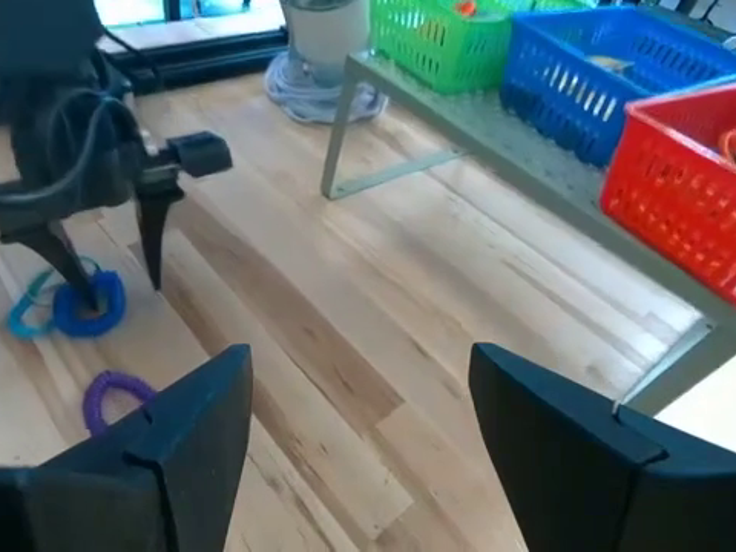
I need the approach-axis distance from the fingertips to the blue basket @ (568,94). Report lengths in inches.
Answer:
9.2 inches
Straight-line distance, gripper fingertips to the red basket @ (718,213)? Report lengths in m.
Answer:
0.213 meters
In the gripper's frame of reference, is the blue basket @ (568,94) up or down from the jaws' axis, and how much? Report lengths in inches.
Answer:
2.1 inches up
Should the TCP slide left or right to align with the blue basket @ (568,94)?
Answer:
right
